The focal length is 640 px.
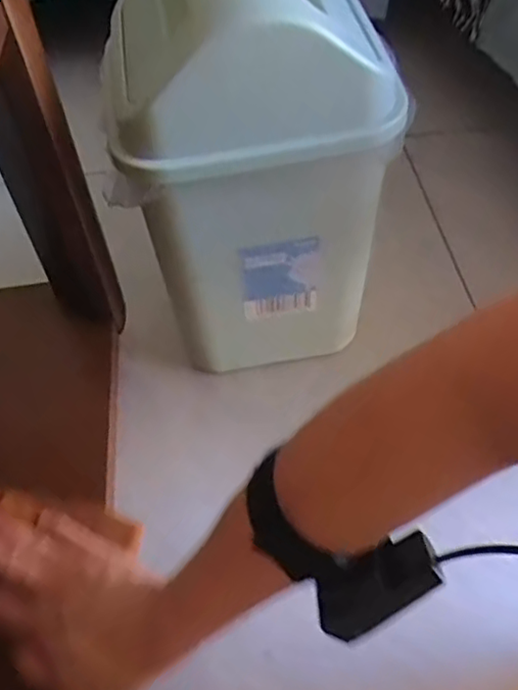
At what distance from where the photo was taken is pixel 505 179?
3.104 feet

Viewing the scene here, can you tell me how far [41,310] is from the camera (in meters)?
0.70

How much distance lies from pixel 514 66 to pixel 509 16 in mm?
57

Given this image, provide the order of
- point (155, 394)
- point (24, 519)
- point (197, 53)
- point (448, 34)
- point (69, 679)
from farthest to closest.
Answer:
point (448, 34) > point (155, 394) > point (24, 519) > point (197, 53) > point (69, 679)

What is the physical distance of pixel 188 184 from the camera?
0.48 meters

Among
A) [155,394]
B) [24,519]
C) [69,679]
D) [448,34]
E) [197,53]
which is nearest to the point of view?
[69,679]

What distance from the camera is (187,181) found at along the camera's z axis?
0.47m

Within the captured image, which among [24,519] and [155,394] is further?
[155,394]

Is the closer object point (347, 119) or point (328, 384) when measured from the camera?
point (347, 119)

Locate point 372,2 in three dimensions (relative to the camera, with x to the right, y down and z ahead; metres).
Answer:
(0.190, -0.576, 1.092)

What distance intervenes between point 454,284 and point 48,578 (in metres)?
0.52

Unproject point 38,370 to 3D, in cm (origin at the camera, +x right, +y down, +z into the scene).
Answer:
(-25.4, 2.9, 73.1)

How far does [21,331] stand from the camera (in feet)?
2.35

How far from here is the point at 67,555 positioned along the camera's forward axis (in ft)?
1.46

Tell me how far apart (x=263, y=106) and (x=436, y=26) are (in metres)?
0.61

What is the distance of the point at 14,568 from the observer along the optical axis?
17.19 inches

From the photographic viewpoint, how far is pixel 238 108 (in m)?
0.44

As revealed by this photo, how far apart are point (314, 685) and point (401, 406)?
337 mm

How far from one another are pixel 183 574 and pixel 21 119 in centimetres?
33.2

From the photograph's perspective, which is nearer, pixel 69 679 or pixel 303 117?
pixel 69 679

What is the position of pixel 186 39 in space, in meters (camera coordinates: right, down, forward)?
(-0.048, -0.203, 0.429)

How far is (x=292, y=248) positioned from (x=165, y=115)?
0.15 metres

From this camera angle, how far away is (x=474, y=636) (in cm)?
49.7
